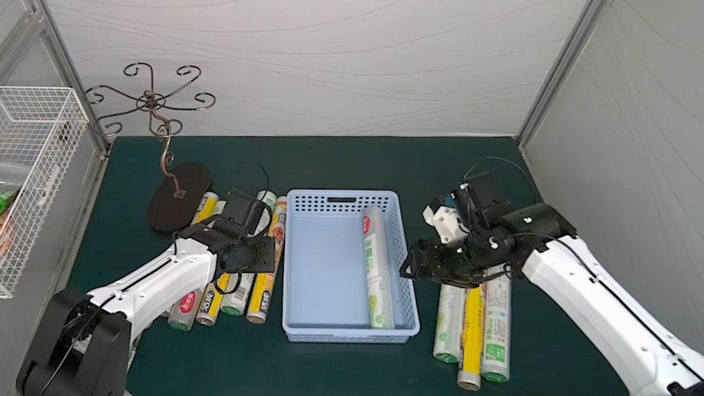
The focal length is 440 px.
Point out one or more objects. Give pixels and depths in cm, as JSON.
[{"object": "brown metal hook stand", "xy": [153, 104], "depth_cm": 85.8}]
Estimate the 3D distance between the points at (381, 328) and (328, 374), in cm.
13.8
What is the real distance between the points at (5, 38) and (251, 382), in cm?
81.4
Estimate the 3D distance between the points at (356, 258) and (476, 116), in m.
0.55
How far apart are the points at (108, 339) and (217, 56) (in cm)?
77.9
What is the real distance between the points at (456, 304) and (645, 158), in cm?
45.4
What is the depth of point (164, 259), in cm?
56.6
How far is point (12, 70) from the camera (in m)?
0.83
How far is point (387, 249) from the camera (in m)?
0.98
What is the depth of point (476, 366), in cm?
81.9
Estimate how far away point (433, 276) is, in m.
0.67
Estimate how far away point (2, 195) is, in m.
0.61
